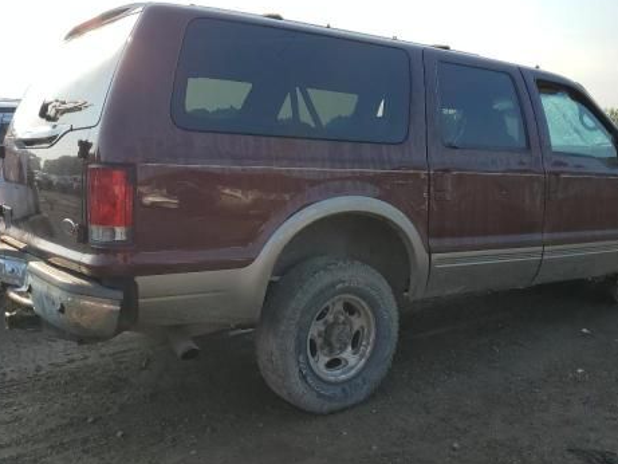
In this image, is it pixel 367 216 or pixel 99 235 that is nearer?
pixel 99 235

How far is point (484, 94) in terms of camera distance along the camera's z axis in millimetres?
4335

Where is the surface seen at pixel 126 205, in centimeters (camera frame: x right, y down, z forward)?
(-80, -12, 295)

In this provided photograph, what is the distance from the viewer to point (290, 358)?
3426mm

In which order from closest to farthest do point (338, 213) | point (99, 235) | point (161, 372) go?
point (99, 235), point (338, 213), point (161, 372)

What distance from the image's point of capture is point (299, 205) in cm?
340

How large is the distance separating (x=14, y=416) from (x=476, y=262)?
9.41 ft

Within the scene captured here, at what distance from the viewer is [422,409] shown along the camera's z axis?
3.71 meters

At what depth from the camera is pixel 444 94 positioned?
408cm

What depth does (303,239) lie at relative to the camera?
3699mm

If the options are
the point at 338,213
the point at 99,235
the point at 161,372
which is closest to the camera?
the point at 99,235

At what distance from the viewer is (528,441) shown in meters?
3.30

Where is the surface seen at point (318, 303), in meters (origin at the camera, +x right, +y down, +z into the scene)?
(0.05, 0.38, 3.50)

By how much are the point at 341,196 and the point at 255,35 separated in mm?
954

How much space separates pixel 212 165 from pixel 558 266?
281 centimetres

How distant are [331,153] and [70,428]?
2019 millimetres

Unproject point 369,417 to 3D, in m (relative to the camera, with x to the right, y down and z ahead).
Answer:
(0.33, 1.02, 3.61)

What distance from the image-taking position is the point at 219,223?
10.4 feet

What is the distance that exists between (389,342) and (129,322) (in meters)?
1.50

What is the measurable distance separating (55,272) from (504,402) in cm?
256

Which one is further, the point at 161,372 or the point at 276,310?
the point at 161,372

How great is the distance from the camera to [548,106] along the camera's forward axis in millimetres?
4715
